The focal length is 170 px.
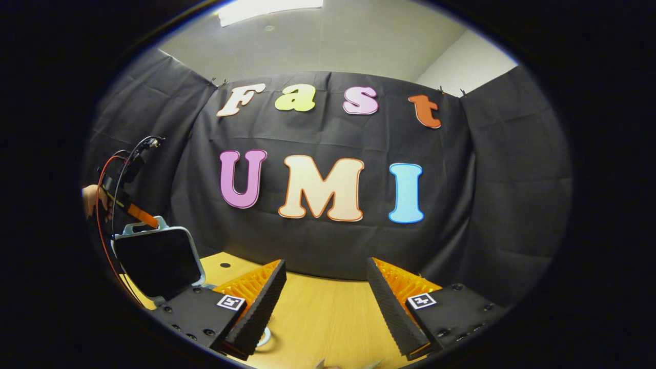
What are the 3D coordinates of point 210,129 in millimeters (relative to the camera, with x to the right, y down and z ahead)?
(-754, -432, 795)

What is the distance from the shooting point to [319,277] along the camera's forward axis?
0.698 meters

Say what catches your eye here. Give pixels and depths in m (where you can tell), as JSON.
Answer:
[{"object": "suitcase lid", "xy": [156, 259]}, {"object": "table", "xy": [328, 312], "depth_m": 0.423}]

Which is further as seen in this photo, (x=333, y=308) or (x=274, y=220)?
(x=274, y=220)

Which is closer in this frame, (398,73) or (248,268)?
(248,268)

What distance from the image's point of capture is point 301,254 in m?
0.711

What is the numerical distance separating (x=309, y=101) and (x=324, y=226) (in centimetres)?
76.2

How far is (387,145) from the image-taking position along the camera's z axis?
0.761m

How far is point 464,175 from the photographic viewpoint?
68.5cm

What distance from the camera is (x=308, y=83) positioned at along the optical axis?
833mm

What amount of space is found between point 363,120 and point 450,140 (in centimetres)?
53.3

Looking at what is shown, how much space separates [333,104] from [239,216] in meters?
0.844

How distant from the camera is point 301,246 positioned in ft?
2.340

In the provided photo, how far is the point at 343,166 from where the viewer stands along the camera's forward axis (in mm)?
751

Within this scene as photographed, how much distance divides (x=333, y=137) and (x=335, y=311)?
33.93 inches

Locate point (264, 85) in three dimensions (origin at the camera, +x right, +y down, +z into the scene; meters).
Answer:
(-0.422, -0.788, 0.841)

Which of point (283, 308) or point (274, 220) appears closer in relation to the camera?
point (283, 308)

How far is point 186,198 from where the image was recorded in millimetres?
747
